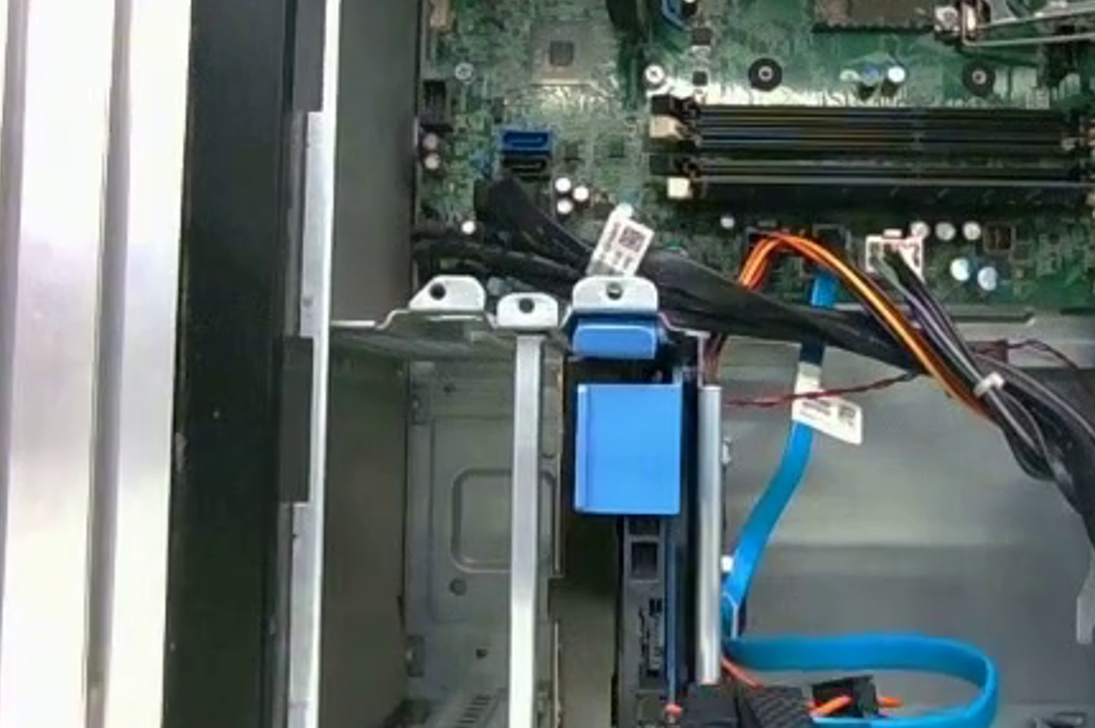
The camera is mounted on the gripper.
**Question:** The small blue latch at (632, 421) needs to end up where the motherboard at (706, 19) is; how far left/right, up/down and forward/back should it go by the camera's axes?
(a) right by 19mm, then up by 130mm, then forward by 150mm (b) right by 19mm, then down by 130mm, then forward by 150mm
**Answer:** (a)

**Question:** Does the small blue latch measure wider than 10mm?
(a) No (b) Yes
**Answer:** (b)

